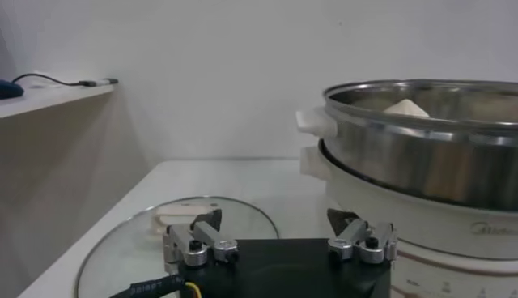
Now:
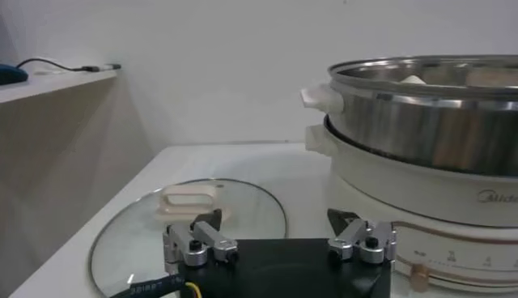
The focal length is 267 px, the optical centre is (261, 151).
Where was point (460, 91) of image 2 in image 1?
[451, 125]
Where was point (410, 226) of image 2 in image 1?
[404, 255]
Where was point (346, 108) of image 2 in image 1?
[340, 133]
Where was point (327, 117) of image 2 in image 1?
[322, 140]
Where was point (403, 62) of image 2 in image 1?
[397, 85]
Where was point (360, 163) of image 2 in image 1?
[353, 189]
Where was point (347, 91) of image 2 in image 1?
[341, 118]
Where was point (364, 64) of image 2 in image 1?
[359, 86]
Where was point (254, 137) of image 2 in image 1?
[250, 153]
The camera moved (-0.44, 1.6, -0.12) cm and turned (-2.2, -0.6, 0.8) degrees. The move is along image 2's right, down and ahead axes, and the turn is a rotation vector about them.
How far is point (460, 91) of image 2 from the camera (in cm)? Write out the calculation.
Same point in image 1: (451, 125)
Lens distortion: small
Corrected for the turn = (451, 125) rotated by (2.2, 0.6, -0.8) degrees = (456, 112)
Shift in y = 112 − 91 = 21 px
Pixels from centre = 112 − 151 = -39 px
Depth = (focal length × move down − pixels from centre × move ahead) / shift = (267 × 1.6 − (-39) × (-0.12)) / 21 = (427.2 − 4.68) / 21 = 422.52 / 21 = 20.1 cm
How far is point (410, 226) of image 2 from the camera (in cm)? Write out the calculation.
Same point in image 1: (404, 255)
Lens distortion: small
Corrected for the turn = (404, 255) rotated by (2.2, 0.6, -0.8) degrees = (407, 242)
Shift in y = 242 − 226 = 16 px
Pixels from centre = 242 − 151 = 91 px
Depth = (focal length × move down − pixels from centre × move ahead) / shift = (267 × 1.6 − 91 × (-0.12)) / 16 = (427.2 − (-10.92)) / 16 = 438.12 / 16 = 27.4 cm
